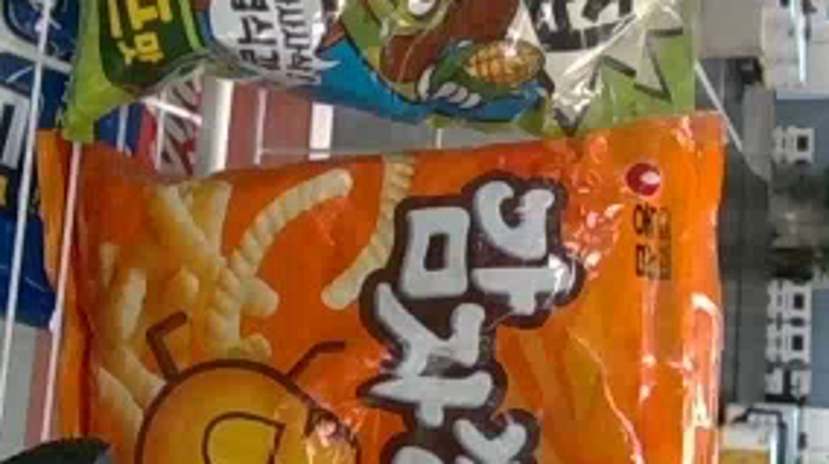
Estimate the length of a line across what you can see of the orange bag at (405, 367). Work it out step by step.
True span ≈ 21.6 cm
Opposite edges: (65, 362), (716, 372)
Span in the image = sqrt((716 - 65)^2 + (372 - 362)^2) = 651 px
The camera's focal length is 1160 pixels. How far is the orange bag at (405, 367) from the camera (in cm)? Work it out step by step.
Distance = focal length * true span / span in the image = 1160 * 21.6 / 651 = 38.5 cm
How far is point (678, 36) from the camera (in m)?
0.43
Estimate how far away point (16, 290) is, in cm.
41.1
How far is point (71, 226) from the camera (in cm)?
38.3
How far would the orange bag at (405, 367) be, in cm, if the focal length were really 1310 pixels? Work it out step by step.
Distance = focal length * true span / span in the image = 1310 * 21.6 / 651 = 43.5 cm
